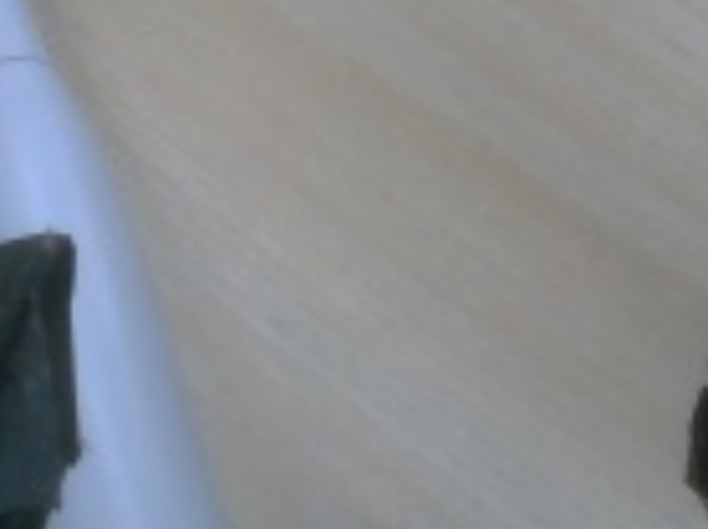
[request] Report the depth value at the toothbrush @ x=129, y=460.
[a] 25.1 cm [b] 14.6 cm [c] 5.0 cm [d] 8.5 cm
[reply] b
[request] Estimate the distance from the camera to the spot at pixel x=323, y=165.
[a] 9.5 cm [b] 18.5 cm
[reply] b
[request] dist the toothbrush @ x=129, y=460 to the spot at pixel x=323, y=165?
[a] 2.9 cm [b] 0.7 cm [c] 6.3 cm [d] 1.4 cm
[reply] c
[request] Which is the more faraway one, the spot at pixel x=267, y=2 or the spot at pixel x=241, y=317?
[a] the spot at pixel x=241, y=317 [b] the spot at pixel x=267, y=2
[reply] b
[request] what depth is the spot at pixel x=53, y=104 at
[a] 24.7 cm [b] 17.1 cm
[reply] b
[request] How far away from the viewer does the spot at pixel x=629, y=53 sit?
[a] 2.3 cm [b] 19.9 cm [c] 9.7 cm [d] 4.8 cm
[reply] b
[request] For this image, determine the depth of the spot at pixel x=226, y=434.
[a] 25.0 cm [b] 16.3 cm
[reply] b
[request] what depth is the spot at pixel x=415, y=470 at
[a] 35.2 cm [b] 16.2 cm
[reply] b
